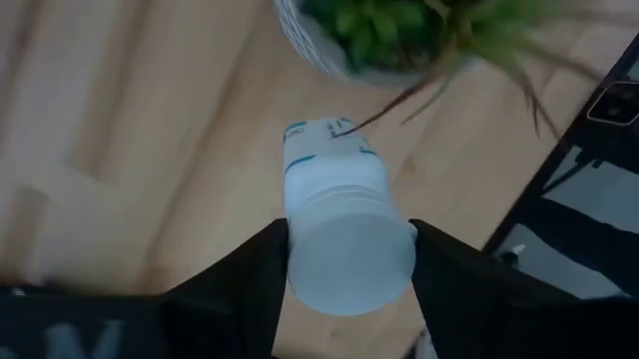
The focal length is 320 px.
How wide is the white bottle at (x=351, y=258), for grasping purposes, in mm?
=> 35 millimetres
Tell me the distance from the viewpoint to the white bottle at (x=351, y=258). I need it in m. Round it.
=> 0.10 metres
